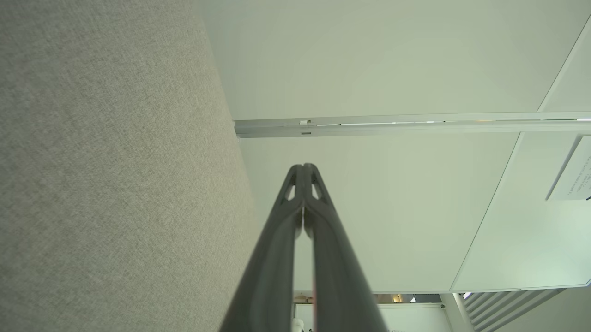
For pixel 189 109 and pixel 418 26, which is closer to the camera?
pixel 189 109

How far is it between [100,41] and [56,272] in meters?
0.147

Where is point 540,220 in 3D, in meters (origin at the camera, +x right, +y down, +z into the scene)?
(0.969, 0.244, 0.850)

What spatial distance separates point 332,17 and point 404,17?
0.177m

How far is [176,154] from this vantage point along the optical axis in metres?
0.226

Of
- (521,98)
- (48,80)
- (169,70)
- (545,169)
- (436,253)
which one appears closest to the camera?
(48,80)

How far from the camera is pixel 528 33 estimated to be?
1.788 feet

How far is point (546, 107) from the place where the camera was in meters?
0.632

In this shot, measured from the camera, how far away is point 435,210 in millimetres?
879

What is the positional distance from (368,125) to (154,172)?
0.651 metres

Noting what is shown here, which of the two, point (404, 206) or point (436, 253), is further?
point (436, 253)

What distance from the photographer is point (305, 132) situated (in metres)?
0.770

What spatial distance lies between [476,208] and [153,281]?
1059 millimetres

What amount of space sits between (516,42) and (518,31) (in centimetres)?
2.6

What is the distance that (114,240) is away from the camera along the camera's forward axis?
15.8 cm

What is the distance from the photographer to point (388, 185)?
84.0 centimetres

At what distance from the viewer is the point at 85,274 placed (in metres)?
0.137

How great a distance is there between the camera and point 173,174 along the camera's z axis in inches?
8.69

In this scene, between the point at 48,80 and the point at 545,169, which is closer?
the point at 48,80

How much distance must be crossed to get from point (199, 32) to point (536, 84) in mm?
866

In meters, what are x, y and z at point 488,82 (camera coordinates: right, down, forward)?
(0.533, -0.211, 0.608)

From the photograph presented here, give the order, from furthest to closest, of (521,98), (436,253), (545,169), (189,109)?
(436,253) > (545,169) > (521,98) > (189,109)

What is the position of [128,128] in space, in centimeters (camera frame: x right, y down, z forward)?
(-12.7, -2.3, 16.9)
